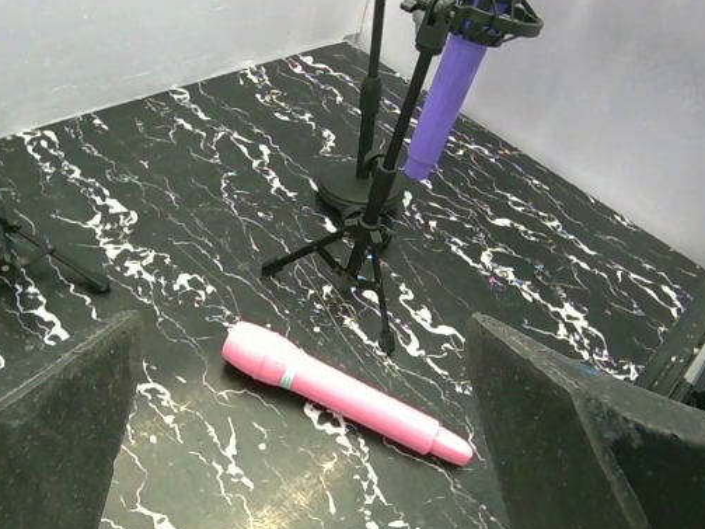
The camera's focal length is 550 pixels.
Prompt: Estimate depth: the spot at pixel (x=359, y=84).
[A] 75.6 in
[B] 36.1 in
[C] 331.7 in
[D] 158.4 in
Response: B

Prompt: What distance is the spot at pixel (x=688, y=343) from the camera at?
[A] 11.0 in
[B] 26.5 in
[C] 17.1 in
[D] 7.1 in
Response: B

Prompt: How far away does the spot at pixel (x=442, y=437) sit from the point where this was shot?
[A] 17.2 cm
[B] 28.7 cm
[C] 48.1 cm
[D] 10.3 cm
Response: C

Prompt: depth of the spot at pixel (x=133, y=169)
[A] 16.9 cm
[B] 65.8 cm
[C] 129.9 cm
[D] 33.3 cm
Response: B

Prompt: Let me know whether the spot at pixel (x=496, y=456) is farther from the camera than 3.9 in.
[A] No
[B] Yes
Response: B

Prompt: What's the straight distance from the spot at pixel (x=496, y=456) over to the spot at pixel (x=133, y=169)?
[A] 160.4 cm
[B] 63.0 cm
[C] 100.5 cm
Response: B

